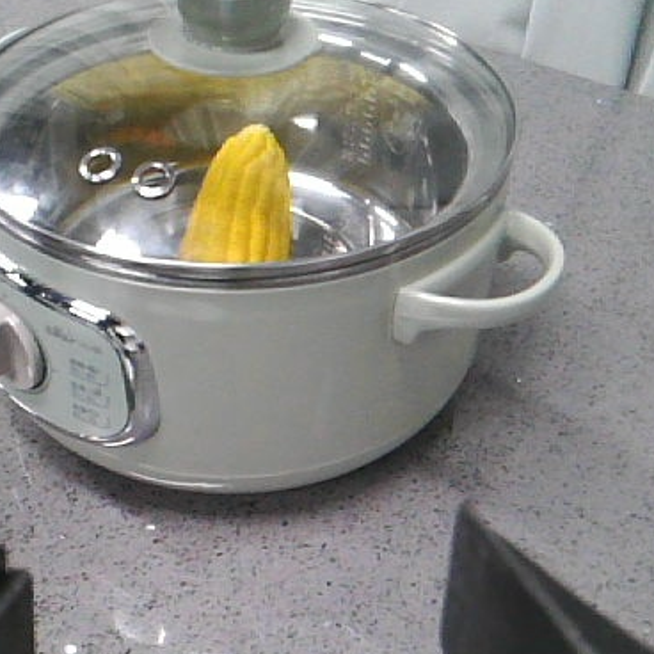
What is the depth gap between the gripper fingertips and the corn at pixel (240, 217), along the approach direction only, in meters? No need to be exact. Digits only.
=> 0.29
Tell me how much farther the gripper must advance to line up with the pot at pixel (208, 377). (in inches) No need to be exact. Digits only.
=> 8
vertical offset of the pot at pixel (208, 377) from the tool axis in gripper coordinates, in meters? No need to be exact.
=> 0.05 down
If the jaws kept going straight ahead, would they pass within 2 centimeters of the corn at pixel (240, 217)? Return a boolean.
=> True
